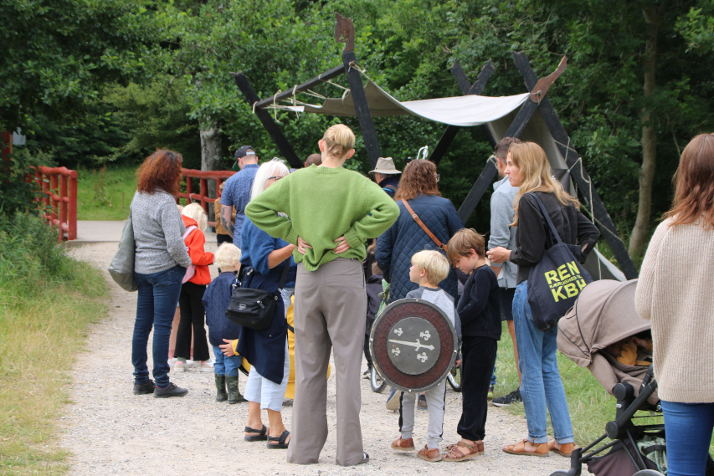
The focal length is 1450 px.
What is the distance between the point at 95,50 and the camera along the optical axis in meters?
18.8

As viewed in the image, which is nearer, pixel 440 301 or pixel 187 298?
pixel 440 301

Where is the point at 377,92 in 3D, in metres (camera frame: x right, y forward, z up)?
(0.22, 15.48, 1.56)

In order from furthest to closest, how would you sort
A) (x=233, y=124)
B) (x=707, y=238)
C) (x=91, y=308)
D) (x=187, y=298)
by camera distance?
1. (x=233, y=124)
2. (x=91, y=308)
3. (x=187, y=298)
4. (x=707, y=238)

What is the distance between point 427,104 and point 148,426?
7.46m

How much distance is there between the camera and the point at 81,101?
18.5m

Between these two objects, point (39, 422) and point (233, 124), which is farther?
point (233, 124)

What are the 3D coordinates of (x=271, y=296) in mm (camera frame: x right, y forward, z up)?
(-508, 8613, -349)

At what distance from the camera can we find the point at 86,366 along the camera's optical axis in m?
12.6

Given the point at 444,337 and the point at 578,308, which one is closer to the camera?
the point at 578,308

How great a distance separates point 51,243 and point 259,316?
432 inches

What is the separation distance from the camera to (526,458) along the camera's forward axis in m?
8.48

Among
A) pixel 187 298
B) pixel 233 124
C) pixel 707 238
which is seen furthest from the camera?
pixel 233 124

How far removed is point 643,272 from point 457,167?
2766cm

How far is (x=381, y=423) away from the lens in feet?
33.0

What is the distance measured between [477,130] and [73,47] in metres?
16.1

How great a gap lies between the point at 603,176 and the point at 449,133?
11.7 meters

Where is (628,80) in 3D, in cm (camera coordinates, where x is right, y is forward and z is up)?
(399, 2135, 232)

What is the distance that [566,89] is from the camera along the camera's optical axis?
25.5 meters

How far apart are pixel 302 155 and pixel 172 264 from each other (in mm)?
13684

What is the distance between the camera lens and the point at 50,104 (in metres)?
17.5

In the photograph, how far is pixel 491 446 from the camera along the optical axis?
903cm

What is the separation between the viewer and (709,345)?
4.92 meters
